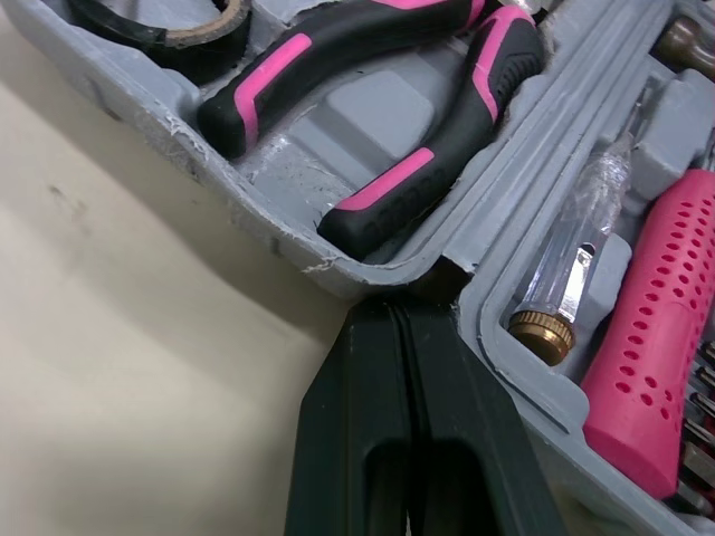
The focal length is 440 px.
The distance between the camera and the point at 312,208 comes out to 9.7 centimeters.
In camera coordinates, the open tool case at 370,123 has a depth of 10.8 centimeters.
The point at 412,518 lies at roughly 6.1 centimeters from the camera.
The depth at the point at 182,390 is 8.4 centimeters.
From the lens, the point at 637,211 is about 12.5 centimeters away.
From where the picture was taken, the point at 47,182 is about 9.1 centimeters away.
